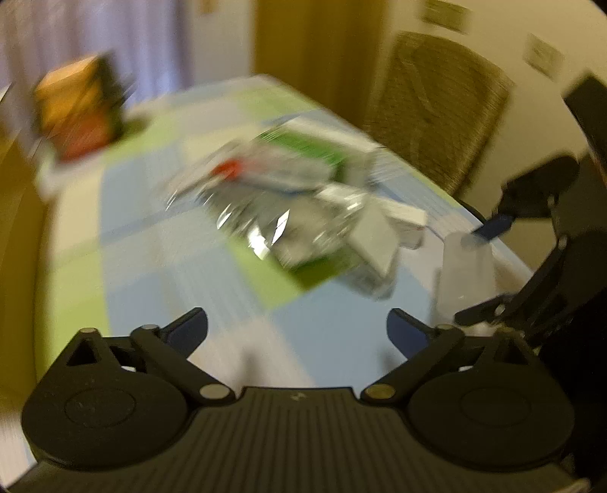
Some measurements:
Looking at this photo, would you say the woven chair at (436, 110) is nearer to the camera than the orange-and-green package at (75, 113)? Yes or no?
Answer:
No
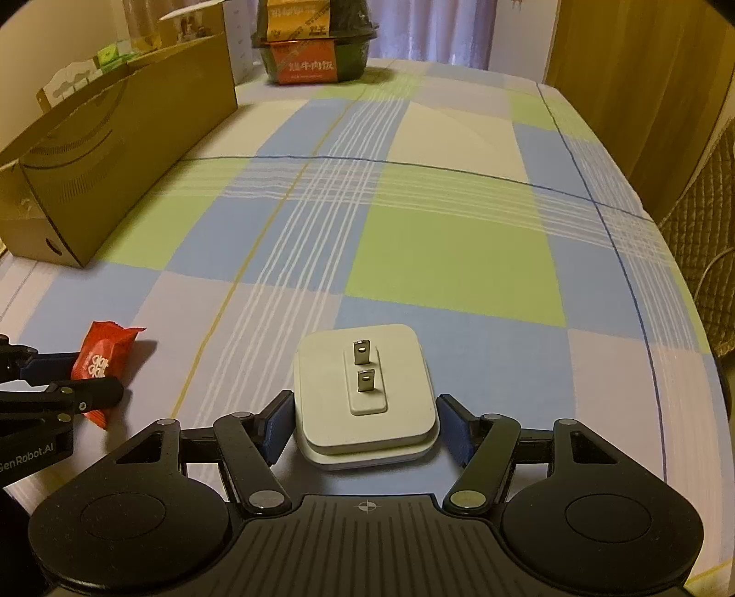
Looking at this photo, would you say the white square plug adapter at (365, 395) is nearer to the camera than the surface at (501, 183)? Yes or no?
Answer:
Yes
